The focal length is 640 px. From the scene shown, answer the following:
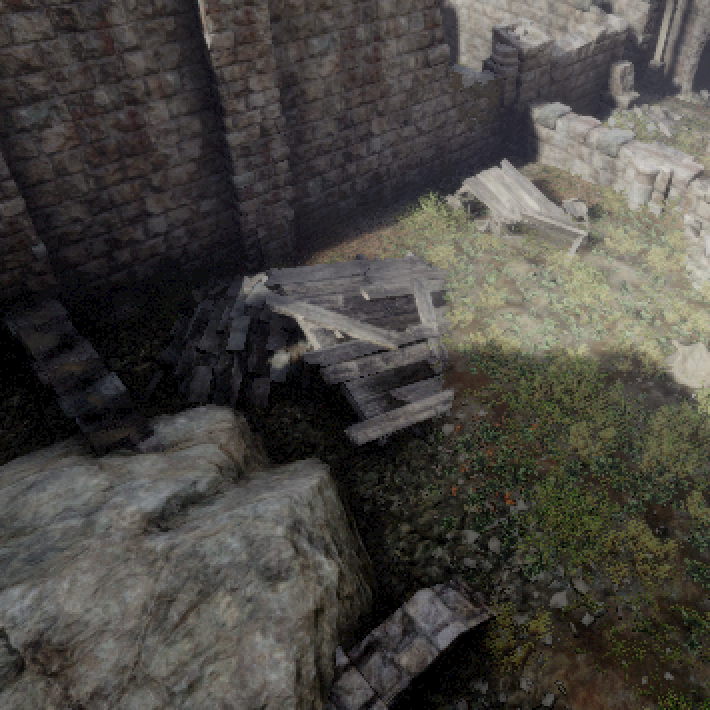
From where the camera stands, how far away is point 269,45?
12487 millimetres

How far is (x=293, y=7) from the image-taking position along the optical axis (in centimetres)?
1271

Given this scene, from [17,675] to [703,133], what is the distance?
22459 millimetres

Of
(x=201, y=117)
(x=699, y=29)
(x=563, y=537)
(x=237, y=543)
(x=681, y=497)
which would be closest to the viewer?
(x=237, y=543)

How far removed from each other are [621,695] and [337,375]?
20.4 feet

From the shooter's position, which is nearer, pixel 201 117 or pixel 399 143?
pixel 201 117

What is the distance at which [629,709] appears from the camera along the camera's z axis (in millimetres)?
7874

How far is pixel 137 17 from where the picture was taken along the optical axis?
1127 centimetres

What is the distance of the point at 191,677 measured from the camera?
7495 mm

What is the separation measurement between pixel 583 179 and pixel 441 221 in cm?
509

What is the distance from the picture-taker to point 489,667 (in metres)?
8.46

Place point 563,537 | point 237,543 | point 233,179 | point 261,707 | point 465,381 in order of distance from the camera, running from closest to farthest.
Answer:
point 261,707
point 237,543
point 563,537
point 465,381
point 233,179

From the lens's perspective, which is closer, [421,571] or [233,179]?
[421,571]

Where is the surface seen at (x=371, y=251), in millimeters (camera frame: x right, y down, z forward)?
(463, -2624, 15852)

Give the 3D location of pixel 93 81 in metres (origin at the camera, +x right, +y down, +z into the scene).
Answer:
(-4.45, -4.80, 11.54)

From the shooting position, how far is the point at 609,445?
35.0 feet

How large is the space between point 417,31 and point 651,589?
12992mm

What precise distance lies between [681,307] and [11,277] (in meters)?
13.1

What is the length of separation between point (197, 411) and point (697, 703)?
8158 mm

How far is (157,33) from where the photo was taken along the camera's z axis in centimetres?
1161

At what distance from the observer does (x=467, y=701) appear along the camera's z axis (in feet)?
27.1

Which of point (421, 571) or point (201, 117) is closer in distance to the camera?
point (421, 571)

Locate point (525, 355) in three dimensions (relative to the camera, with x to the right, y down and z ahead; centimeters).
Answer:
(344, -2, 1253)
